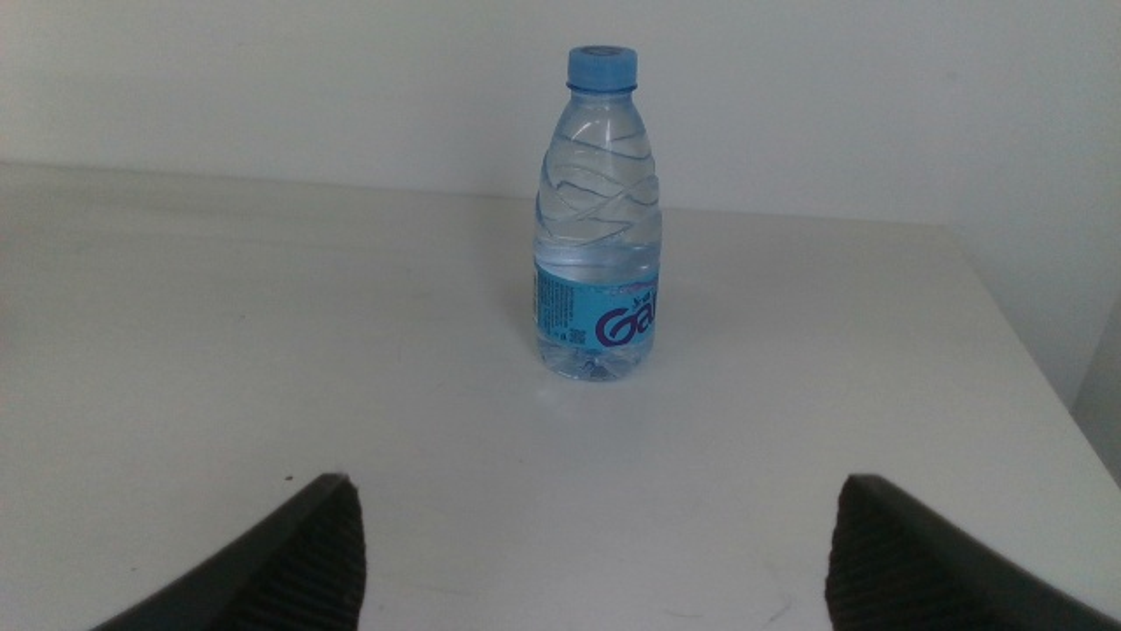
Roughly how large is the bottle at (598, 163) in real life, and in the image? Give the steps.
Real size ≈ 16.7 cm
Endpoints: (598, 46), (598, 379)
Size in the image = 379 − 46 = 333 px
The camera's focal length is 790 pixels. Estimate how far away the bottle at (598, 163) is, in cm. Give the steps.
Distance = focal length × real size / size in the image = 790 × 16.7 / 333 = 39.6 cm
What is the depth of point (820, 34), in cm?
55.8
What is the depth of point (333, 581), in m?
0.10
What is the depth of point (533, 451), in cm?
37.6
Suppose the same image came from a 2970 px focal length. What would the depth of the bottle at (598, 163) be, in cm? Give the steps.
Distance = focal length × real size / size in the image = 2970 × 16.7 / 333 = 148.9 cm
